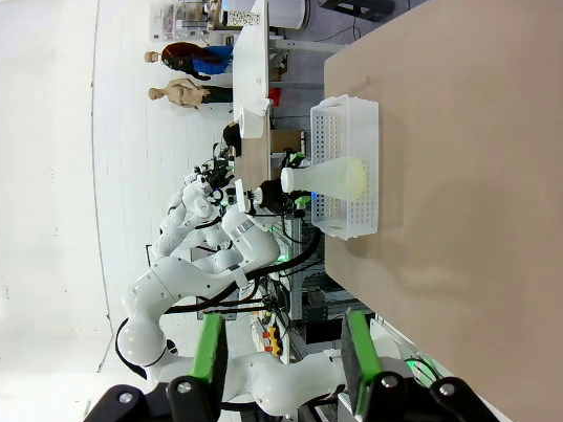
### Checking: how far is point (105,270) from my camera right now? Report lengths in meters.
4.126 m.

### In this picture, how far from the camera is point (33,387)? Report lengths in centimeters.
291.1 cm.

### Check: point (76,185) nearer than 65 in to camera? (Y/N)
N.

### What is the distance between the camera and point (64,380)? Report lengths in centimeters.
316.6 cm.

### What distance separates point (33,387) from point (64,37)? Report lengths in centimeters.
396.7 cm.

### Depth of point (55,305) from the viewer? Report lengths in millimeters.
3923 mm.

